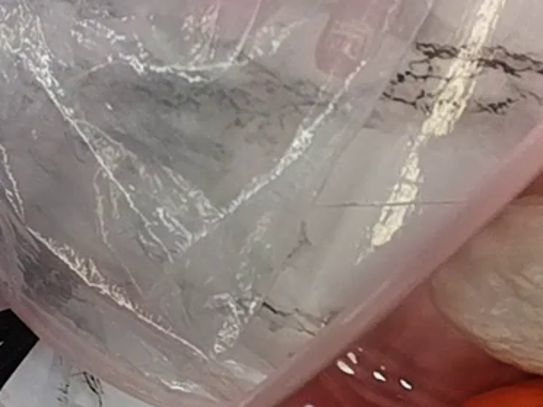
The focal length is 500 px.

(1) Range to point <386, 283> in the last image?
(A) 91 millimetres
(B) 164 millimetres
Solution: B
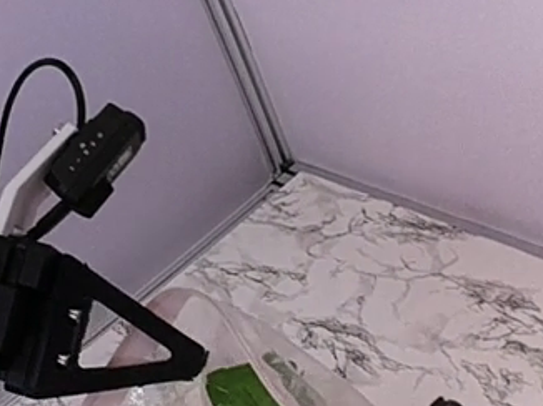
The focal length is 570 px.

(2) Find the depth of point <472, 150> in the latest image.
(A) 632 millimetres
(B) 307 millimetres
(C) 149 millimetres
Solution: A
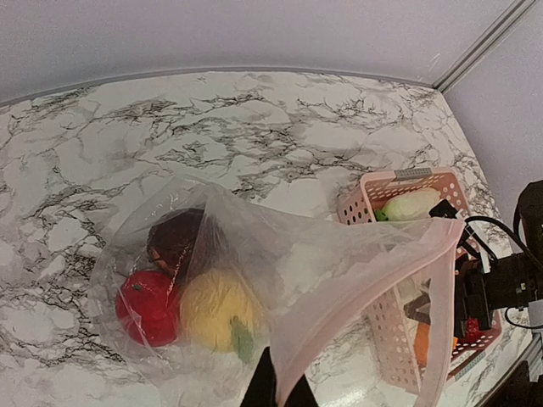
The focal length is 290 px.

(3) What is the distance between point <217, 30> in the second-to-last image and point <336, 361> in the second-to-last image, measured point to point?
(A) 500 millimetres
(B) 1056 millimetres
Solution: A
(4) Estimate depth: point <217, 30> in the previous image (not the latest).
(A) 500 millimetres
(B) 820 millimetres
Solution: B
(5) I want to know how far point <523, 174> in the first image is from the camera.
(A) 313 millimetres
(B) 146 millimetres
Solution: B
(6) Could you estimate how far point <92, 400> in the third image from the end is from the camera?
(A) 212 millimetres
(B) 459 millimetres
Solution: A
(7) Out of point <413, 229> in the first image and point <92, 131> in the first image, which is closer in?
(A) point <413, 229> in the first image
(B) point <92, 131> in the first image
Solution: A
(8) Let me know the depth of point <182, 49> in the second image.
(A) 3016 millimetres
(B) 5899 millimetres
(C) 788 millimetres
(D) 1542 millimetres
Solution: C
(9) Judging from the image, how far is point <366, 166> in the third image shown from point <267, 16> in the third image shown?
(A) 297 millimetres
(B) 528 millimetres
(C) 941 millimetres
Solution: A
